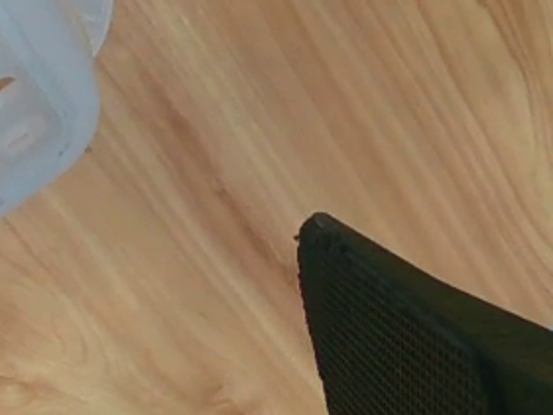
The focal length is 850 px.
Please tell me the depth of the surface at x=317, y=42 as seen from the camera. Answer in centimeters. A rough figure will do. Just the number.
31
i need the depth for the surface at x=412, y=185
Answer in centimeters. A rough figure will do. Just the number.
37
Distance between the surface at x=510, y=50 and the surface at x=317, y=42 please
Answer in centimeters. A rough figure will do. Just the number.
9
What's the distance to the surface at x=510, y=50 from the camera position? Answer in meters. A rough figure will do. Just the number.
0.36
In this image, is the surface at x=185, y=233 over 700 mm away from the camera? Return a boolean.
false
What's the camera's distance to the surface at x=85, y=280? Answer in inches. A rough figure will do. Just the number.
12
